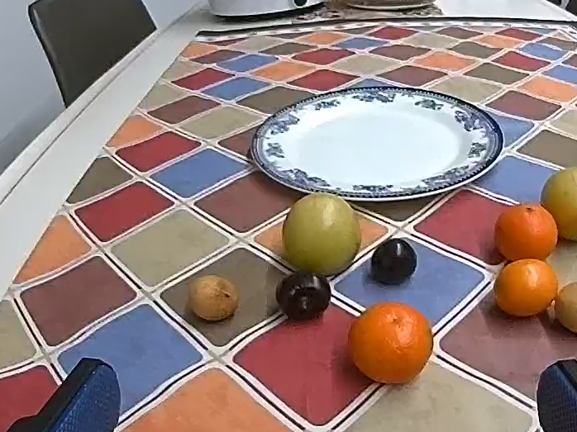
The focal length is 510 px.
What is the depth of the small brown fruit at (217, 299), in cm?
28.9
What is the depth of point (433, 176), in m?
0.382
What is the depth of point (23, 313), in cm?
29.1
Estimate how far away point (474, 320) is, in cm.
27.0
